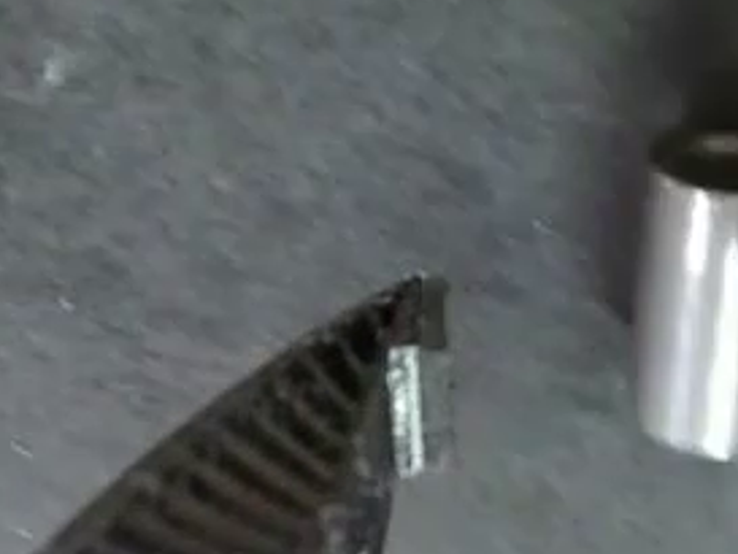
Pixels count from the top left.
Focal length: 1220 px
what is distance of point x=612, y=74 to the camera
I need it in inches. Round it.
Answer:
6 inches
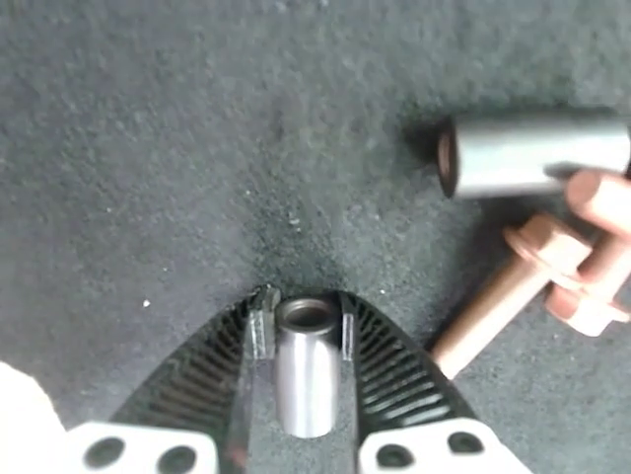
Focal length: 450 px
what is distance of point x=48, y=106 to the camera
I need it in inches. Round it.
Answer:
4 inches
